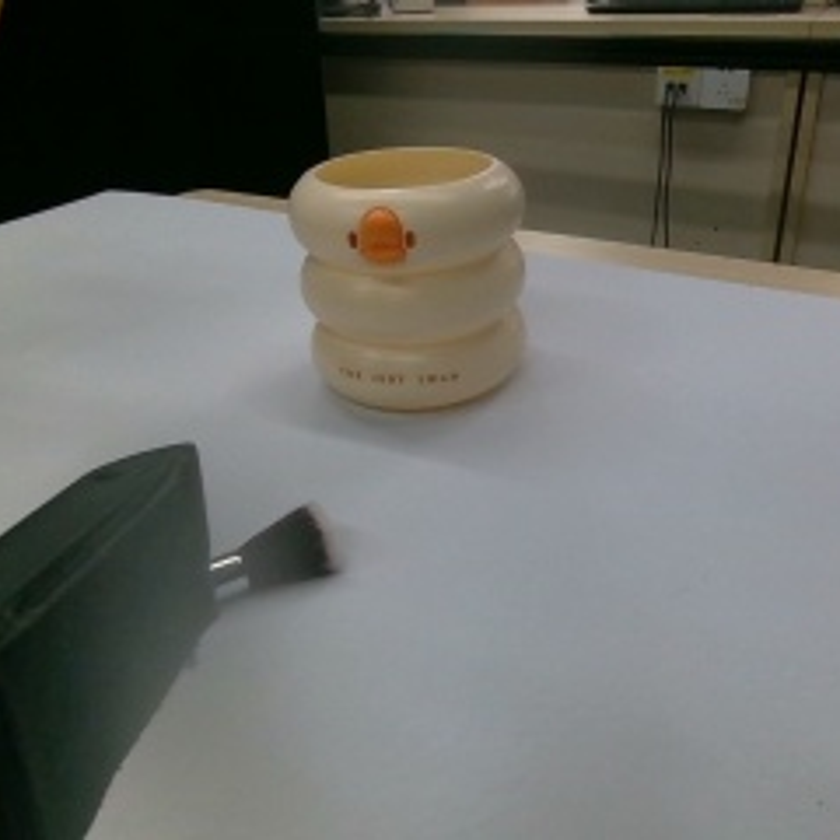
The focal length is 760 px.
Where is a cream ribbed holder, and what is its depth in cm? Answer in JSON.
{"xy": [407, 215], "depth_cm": 29.5}
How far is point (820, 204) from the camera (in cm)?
149.7
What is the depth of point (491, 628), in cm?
23.4
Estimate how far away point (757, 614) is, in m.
0.235
